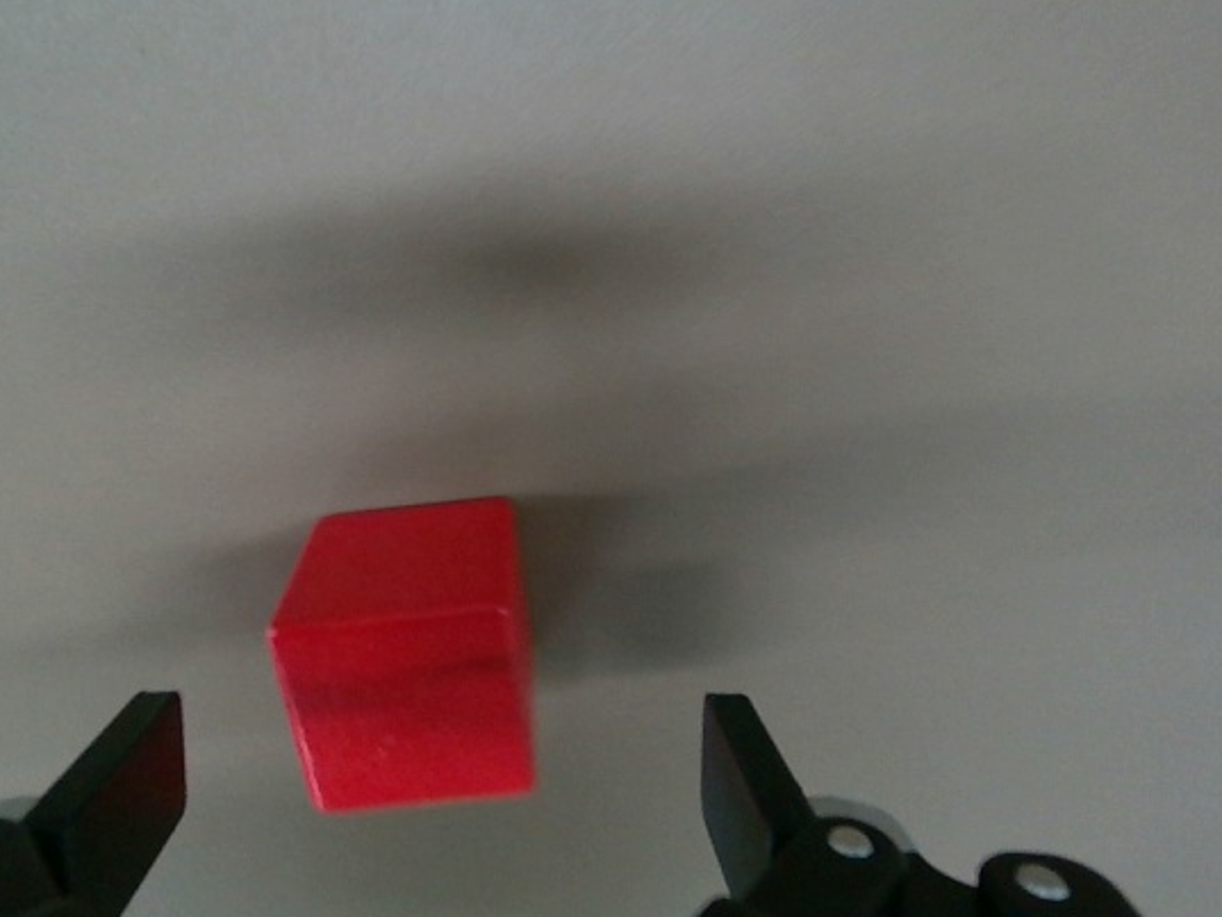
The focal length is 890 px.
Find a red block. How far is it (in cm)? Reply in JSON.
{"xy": [399, 626], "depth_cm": 18.4}
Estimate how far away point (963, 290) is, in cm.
20.8
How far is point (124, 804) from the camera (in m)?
0.13
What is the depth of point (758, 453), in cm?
22.3
